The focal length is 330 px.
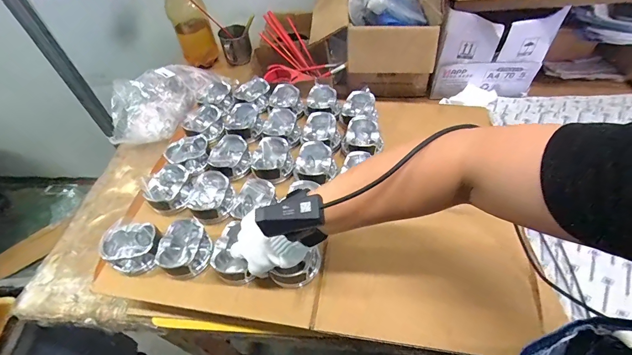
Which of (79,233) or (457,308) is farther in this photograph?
(79,233)

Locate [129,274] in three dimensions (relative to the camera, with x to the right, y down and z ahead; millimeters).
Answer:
(-288, 149, 507)

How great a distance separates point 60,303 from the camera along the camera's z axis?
56.7 centimetres

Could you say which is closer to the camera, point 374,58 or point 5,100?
point 374,58

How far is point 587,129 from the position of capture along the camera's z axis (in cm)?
25.1

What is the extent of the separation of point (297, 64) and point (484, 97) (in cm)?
47.8

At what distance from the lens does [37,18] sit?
1137 millimetres

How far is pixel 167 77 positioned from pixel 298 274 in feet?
2.002

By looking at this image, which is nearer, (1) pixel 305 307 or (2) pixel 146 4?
(1) pixel 305 307

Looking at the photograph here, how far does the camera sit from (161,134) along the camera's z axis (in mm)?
804

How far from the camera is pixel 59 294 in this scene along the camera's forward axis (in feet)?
1.911

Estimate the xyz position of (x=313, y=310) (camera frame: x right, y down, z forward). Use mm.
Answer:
(-3, 185, 458)

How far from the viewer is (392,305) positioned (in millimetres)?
458

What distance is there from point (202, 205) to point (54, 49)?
1.156 meters

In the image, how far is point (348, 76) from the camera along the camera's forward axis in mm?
824

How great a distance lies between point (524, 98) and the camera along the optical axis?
0.791 m

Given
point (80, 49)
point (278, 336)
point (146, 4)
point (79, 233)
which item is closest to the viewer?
point (278, 336)

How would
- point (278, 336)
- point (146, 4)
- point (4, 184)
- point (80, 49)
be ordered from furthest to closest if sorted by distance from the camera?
point (4, 184), point (80, 49), point (146, 4), point (278, 336)

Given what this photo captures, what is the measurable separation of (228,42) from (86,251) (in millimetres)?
662

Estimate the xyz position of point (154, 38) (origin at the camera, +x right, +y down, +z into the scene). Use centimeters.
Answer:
(-56.8, -49.1, 116.0)

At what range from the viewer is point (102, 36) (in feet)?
3.898

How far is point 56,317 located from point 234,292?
1.075 feet

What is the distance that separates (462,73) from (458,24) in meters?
0.122
